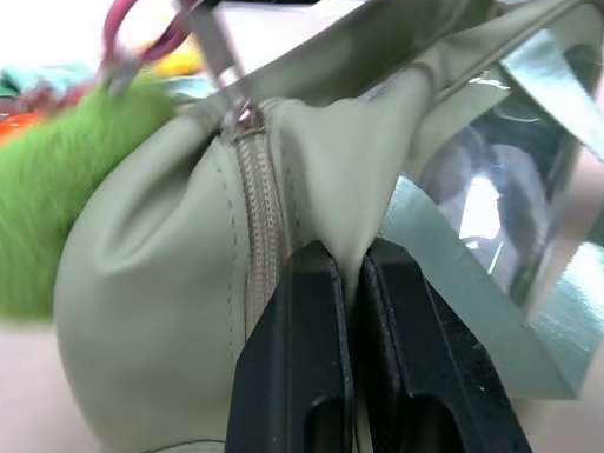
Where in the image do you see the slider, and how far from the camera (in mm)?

<239, 119>, 104 millimeters

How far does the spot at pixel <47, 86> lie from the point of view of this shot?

Around 459 millimeters.

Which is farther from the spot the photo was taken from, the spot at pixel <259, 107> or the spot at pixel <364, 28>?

The spot at pixel <364, 28>.

